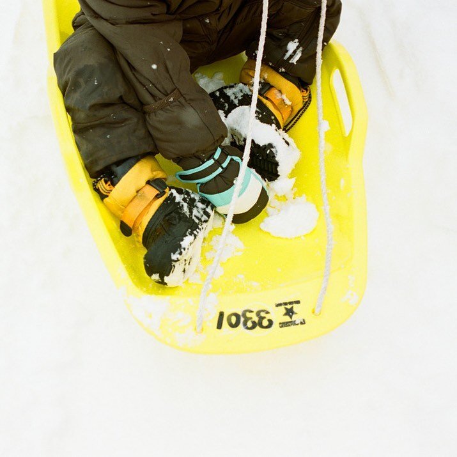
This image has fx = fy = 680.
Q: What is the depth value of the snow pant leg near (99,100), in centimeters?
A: 81.1
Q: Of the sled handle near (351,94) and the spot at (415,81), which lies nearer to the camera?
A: sled handle near (351,94)
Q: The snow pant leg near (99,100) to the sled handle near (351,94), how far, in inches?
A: 12.9
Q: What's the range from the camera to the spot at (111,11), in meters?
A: 0.782
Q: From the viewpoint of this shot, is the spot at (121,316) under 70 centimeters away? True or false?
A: False
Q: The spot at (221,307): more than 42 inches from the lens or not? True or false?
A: False
